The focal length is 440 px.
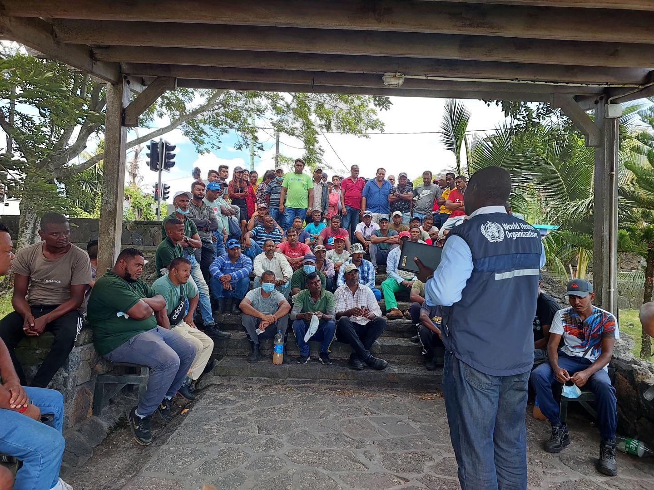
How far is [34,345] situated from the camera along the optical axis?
3.91 metres

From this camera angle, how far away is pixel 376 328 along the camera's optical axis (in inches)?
237

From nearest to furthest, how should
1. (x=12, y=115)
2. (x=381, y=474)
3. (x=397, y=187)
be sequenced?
1. (x=381, y=474)
2. (x=12, y=115)
3. (x=397, y=187)

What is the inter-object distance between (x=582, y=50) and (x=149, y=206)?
2069 centimetres

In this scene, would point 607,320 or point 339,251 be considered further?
point 339,251

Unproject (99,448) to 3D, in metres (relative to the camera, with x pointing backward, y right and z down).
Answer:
(-4.04, -2.08, 1.87)

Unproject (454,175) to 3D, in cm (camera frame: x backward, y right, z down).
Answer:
(-940, 272, -148)

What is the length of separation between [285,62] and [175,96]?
9.15 metres

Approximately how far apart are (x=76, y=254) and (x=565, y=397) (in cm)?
496

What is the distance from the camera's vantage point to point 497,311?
246 cm

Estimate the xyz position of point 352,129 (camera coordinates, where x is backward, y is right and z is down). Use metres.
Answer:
(-14.78, 0.86, -3.88)

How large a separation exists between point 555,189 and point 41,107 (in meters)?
9.22

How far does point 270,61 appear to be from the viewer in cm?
505

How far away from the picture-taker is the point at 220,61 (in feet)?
16.5

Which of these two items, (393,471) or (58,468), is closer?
(58,468)

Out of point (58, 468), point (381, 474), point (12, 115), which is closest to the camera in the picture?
point (58, 468)

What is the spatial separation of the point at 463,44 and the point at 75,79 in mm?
7450

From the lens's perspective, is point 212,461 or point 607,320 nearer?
point 212,461

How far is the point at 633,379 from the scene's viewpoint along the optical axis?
4336 mm

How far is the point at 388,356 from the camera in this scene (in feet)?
20.6

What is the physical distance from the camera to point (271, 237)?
826cm

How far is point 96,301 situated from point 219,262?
9.14 ft

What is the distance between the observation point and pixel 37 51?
4.39 m
